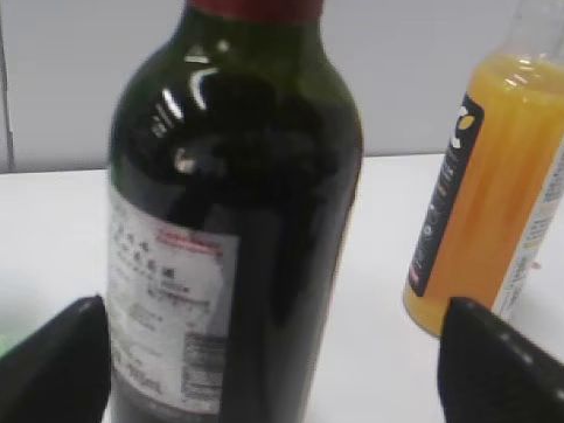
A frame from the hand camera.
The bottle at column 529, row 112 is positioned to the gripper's right.
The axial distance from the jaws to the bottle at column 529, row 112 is 0.106 m.
